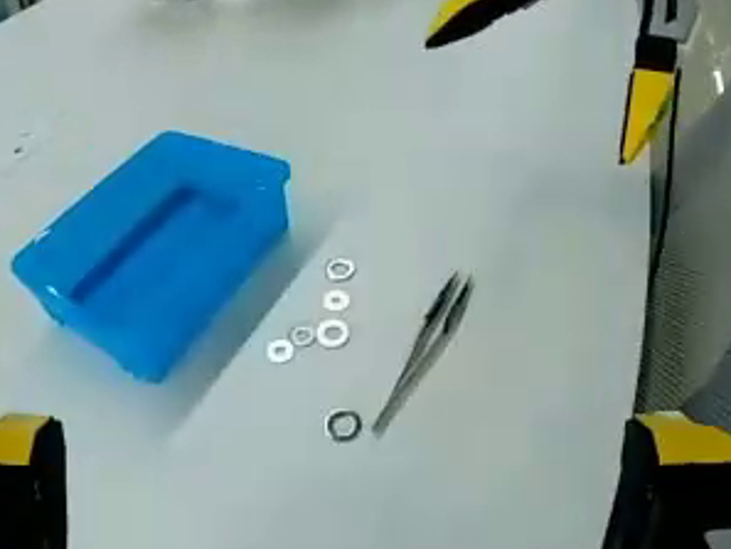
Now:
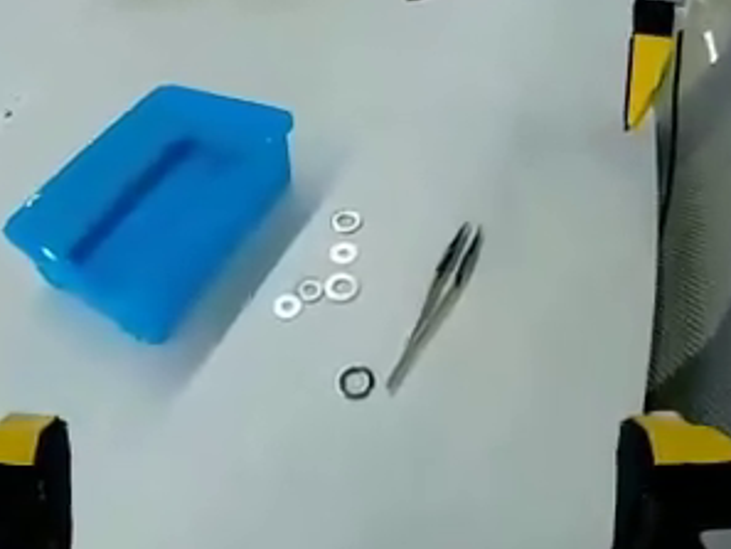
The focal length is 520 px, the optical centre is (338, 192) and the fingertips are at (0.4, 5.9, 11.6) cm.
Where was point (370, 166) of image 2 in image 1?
[367, 216]
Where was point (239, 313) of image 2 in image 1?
[234, 357]
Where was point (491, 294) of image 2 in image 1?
[479, 340]
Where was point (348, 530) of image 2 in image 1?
out of view
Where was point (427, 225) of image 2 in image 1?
[418, 274]
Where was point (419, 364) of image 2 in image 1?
[404, 409]
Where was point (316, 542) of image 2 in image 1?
out of view
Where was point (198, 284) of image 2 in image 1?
[195, 326]
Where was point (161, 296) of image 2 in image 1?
[159, 337]
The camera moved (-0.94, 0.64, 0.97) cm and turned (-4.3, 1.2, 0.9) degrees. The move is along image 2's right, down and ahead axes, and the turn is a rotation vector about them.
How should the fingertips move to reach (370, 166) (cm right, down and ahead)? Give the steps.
Match in image 1: (367, 216)
Lens distortion: small
With the camera's turn undone = (367, 216) rotated by (4.3, -1.2, -0.9) degrees = (356, 177)
Parallax in x = 356 - 370 = -14 px
Pixels from centre = 356 - 338 = 18 px
Depth = (focal length × move right - pixels from centre × move ahead) / parallax = (520 × (-0.94) - 18 × 0.97) / (-14) = (-488.8 - 17.46) / (-14) = -506.26 / (-14) = 36.2 cm
Right of the camera = (x - centre x) × depth / focal length = (370 - 338) × 36.2 / 520 = 2.2 cm
Down from the camera = (y - centre y) × depth / focal length = (166 - 192) × 36.2 / 520 = -1.8 cm
From the fingertips = (right, down, depth) - fingertips = (2.2, -1.8, 36.2) - (0.4, 5.9, 11.6) = (1.8, -7.7, 24.6) cm
Would the fingertips close on that exact spot? no
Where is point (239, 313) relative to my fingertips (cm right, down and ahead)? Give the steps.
Match in image 1: (234, 357)
Lens distortion: too large to triangulate
Depth ≈ 28.4 cm
Right of the camera ≈ -5.5 cm
Down from the camera ≈ 6.8 cm
From the fingertips = (right, down, depth) - fingertips = (-5.5, 6.8, 28.4) - (0.4, 5.9, 11.6) = (-5.9, 0.9, 16.8) cm
Would the fingertips close on that exact spot? no
